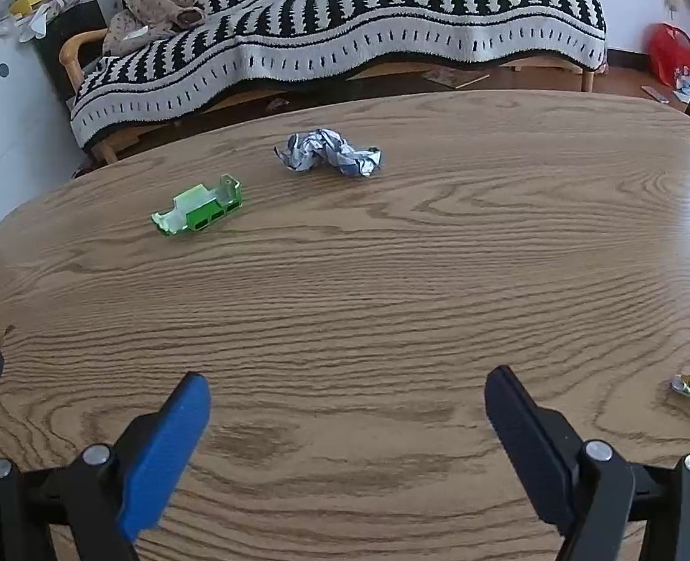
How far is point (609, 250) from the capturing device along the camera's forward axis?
227 mm

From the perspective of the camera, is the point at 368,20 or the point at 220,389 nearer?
the point at 220,389

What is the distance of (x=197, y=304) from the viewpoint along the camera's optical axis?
260 millimetres

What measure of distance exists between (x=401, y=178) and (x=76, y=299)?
1.036ft

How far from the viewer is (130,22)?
101.4 centimetres

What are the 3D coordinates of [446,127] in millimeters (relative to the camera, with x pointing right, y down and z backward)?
(103, -155, -356)

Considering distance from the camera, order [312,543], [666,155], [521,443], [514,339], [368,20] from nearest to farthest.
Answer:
1. [521,443]
2. [312,543]
3. [514,339]
4. [666,155]
5. [368,20]

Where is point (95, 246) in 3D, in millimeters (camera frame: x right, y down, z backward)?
(-261, -34, -337)

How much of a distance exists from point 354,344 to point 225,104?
3.151 feet

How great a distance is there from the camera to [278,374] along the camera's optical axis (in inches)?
8.47

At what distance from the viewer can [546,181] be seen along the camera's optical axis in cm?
28.3

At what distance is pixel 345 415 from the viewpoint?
7.60 inches

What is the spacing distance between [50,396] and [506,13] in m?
1.149

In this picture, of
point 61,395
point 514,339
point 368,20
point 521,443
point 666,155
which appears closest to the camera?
point 521,443

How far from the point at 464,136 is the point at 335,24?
692 millimetres

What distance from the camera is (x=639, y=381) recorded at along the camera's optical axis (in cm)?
16.6

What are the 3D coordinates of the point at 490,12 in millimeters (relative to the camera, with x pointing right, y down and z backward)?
(372, -688, -753)

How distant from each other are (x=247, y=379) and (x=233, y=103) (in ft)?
3.159

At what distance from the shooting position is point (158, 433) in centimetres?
8.0

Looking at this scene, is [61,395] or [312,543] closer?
[312,543]

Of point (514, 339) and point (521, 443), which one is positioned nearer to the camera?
point (521, 443)

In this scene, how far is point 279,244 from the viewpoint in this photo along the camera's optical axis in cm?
28.4

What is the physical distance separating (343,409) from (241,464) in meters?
0.064
